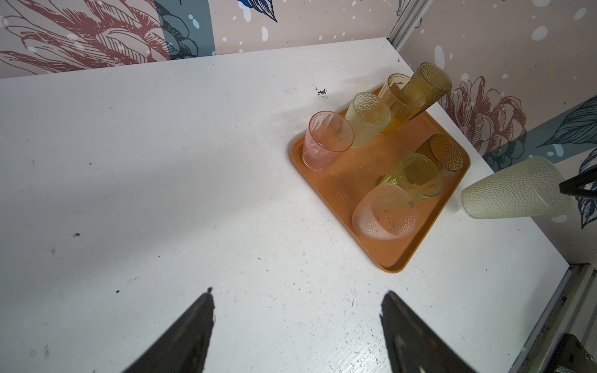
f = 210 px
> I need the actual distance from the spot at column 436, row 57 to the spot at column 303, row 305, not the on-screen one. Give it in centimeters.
71.0 cm
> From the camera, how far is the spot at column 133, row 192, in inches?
11.4 in
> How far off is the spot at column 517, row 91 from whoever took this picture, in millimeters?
485 mm
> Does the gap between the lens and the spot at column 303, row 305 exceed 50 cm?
No
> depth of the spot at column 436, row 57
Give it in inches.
23.9 in
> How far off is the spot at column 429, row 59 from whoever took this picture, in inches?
24.6 in
